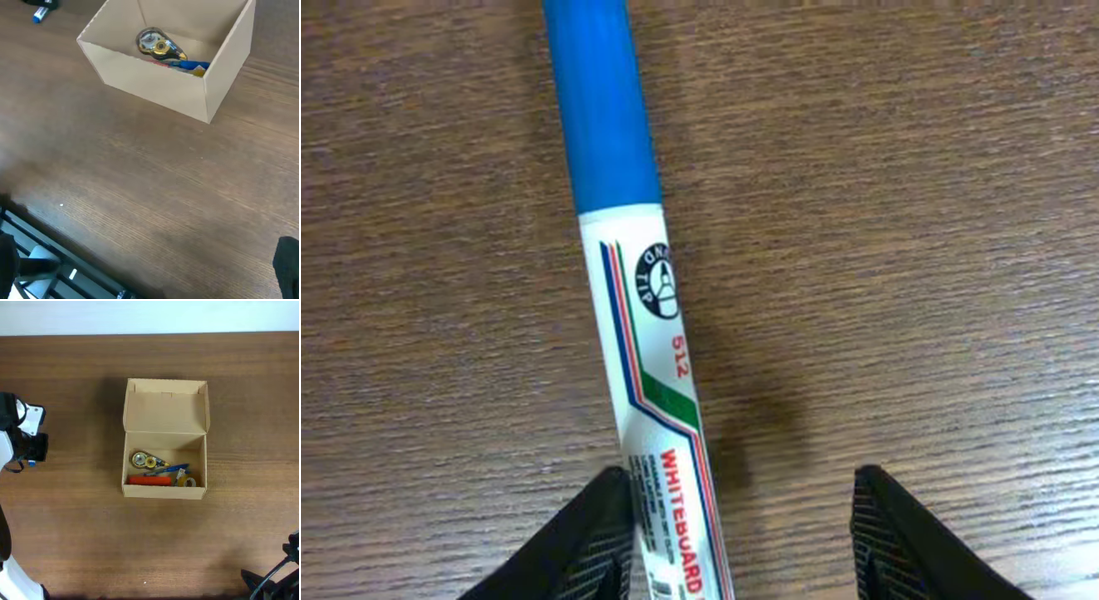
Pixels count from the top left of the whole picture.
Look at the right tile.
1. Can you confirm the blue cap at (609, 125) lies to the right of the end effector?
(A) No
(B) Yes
(A)
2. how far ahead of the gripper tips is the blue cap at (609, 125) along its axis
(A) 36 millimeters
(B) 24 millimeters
(B)
